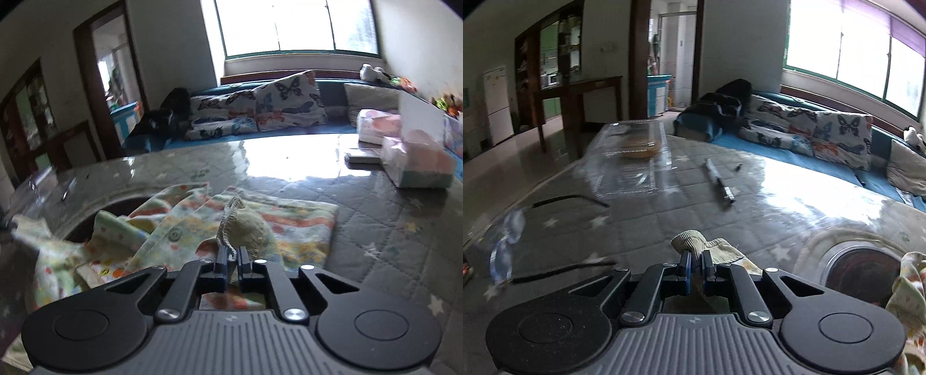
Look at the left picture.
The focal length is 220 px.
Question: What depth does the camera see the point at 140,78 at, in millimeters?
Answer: Around 1854 mm

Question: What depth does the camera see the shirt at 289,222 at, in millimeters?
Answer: Around 240 mm

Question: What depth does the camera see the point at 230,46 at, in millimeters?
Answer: Around 2189 mm

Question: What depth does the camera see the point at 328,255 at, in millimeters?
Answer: Around 193 mm

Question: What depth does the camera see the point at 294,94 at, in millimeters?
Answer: Around 1565 mm

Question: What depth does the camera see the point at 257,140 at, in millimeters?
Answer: Around 492 mm

